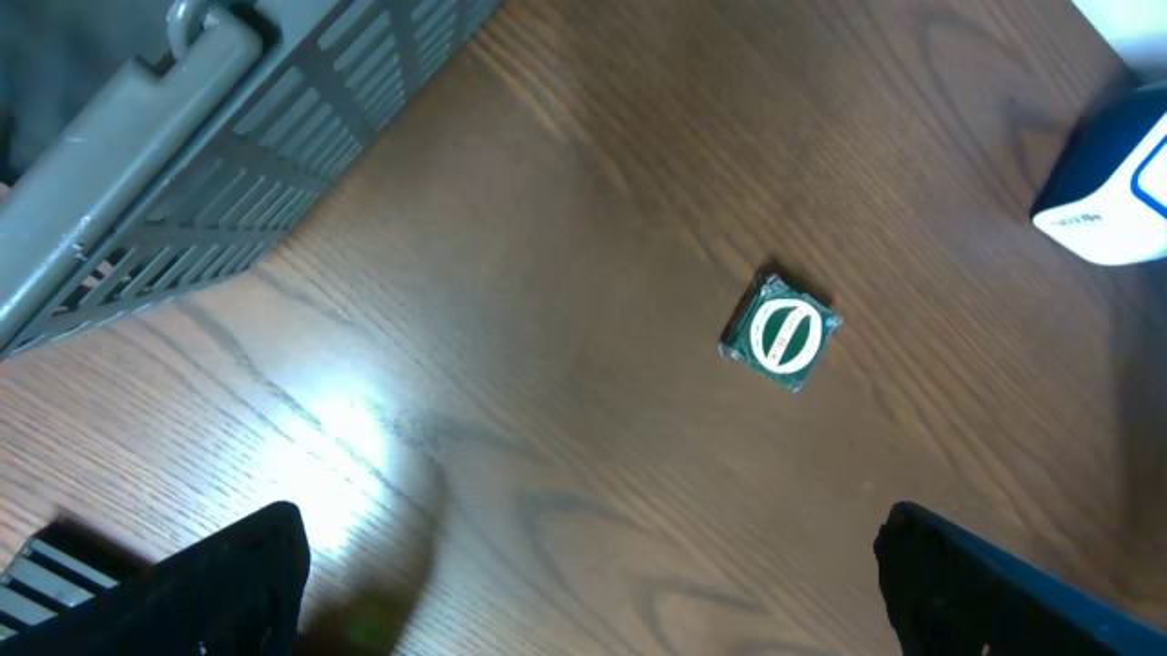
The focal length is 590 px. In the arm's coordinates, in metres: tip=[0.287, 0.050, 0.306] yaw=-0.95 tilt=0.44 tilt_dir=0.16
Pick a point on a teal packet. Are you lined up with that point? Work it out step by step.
Teal packet: at (779, 328)
Where the gripper would land: (489, 348)
Gap right in the picture ≈ 0.198 m
Gap up in the picture ≈ 0.016 m
Picture right, in the arm's axes = (cos(yaw), sin(yaw)) = (cos(-0.95), sin(-0.95)) = (0.582, -0.813)
Picture up, in the arm's axes = (-sin(yaw), cos(yaw)) = (0.813, 0.582)
Move = gap right × picture right + gap up × picture up = 0.198 × (0.582, -0.813) + 0.016 × (0.813, 0.582) = (0.128, -0.152) m
New position = tip + move = (0.287, 0.050) + (0.128, -0.152) = (0.415, -0.102) m
Length of the move = √(0.128² + (-0.152)²) = 0.199 m
Lined up (within 0.02 m)? 0.199 ≥ 0.02, so no
